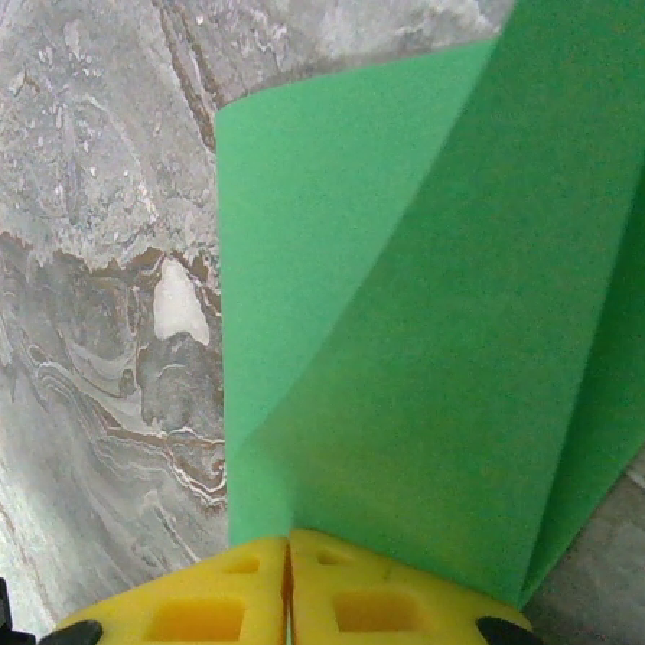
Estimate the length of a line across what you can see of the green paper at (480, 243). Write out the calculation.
True span ≈ 6.4 cm
Edges: (479, 45), (484, 591)
Apparent span = √((484 - 479)² + (591 - 45)²) = 546 px
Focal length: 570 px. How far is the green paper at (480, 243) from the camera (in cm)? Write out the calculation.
Distance from the camera = focal length × true span / apparent span = 570 × 6.4 / 546 = 6.7 cm
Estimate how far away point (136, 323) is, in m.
0.134
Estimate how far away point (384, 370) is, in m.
0.075
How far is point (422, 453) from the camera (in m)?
0.073
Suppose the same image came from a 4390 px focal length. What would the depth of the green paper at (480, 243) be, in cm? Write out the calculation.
Distance from the camera = focal length × true span / apparent span = 4390 × 6.4 / 546 = 51.5 cm
